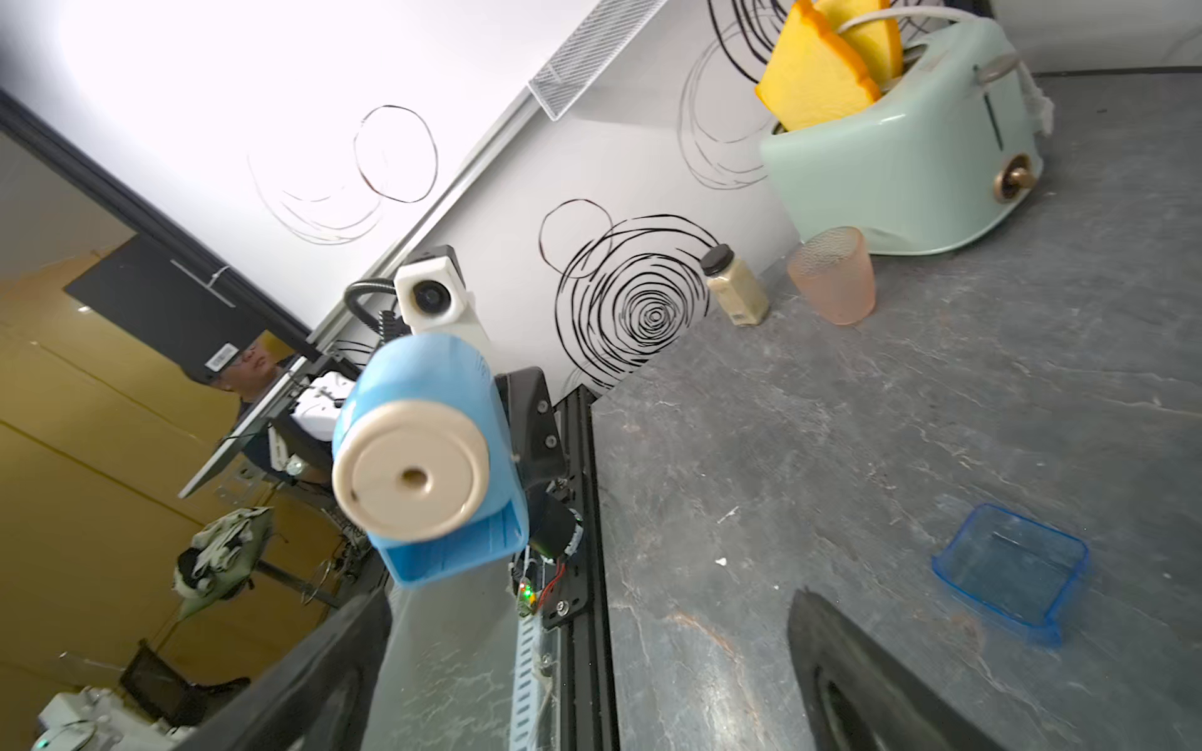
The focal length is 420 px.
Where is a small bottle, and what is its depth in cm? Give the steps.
Position in the image: (732, 283)
Edges: (710, 250), (759, 323)
Size in pixels = sqrt((759 - 710)**2 + (323 - 250)**2) = 88 px
Actual size ~ 11.4 cm
Distance = focal length * actual size / size in pixels = 420 * 11.4 / 88 = 54.4 cm
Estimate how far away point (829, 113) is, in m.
0.442
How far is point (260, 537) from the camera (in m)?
2.245
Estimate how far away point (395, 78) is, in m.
0.561
